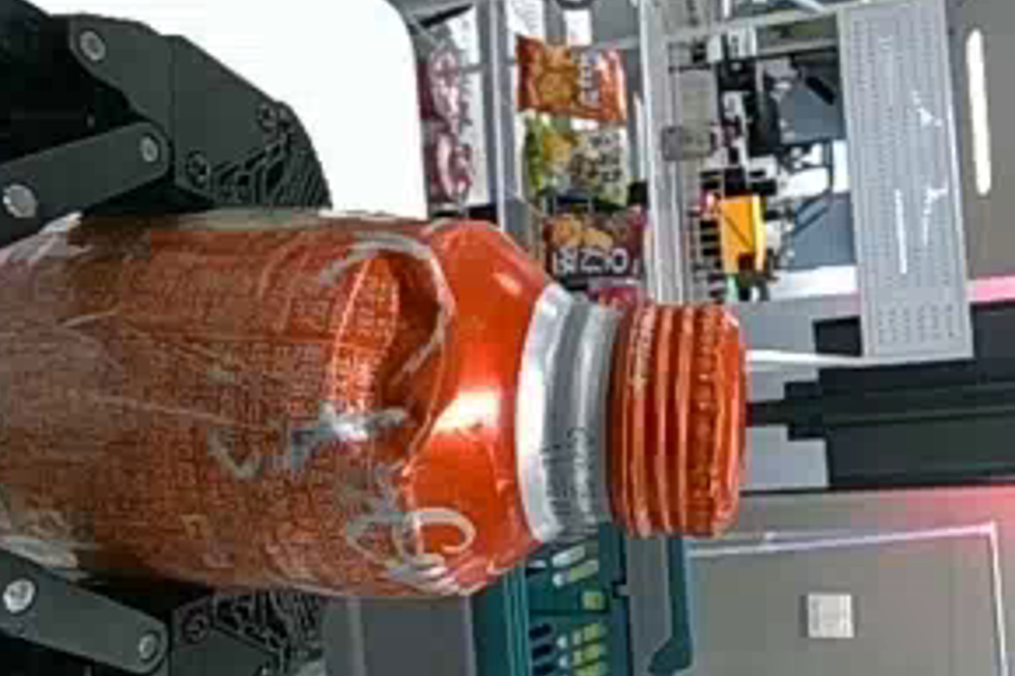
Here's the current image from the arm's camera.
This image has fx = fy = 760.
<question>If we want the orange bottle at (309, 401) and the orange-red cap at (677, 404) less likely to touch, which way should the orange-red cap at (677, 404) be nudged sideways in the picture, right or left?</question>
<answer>Right</answer>
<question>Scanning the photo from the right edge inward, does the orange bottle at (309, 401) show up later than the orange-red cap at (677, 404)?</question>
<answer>Yes</answer>
